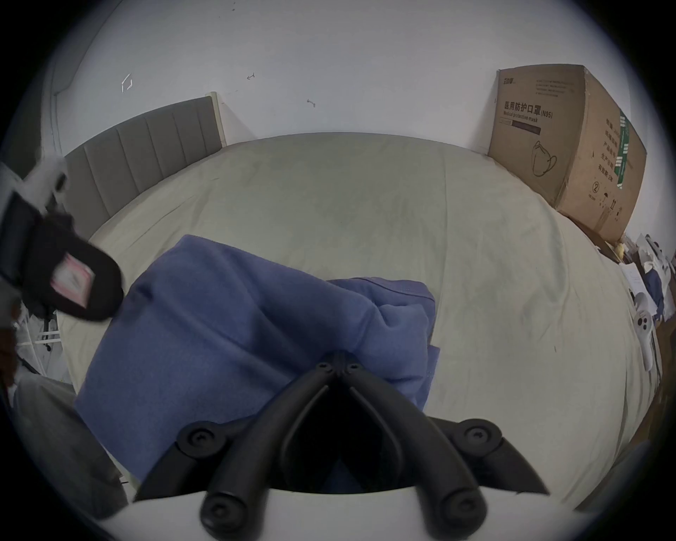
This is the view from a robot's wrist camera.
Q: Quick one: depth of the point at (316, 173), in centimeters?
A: Its depth is about 35.4 cm.
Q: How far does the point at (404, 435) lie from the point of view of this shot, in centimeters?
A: It's roughly 4.5 cm from the lens.
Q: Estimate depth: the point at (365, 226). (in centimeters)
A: Estimated at 21.7 cm.
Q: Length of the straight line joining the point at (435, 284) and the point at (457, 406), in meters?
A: Estimated: 0.100 m.
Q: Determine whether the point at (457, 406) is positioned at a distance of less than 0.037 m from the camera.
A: No.
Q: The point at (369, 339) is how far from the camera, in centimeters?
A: 10.2 cm, roughly.
